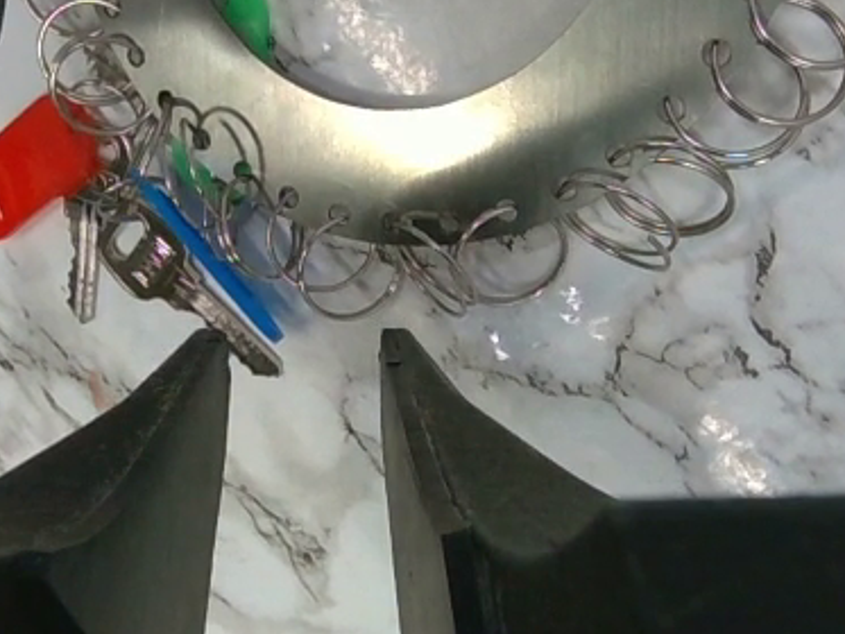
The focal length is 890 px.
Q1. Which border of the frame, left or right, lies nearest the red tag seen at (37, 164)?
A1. left

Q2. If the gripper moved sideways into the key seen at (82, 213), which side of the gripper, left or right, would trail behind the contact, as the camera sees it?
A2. right

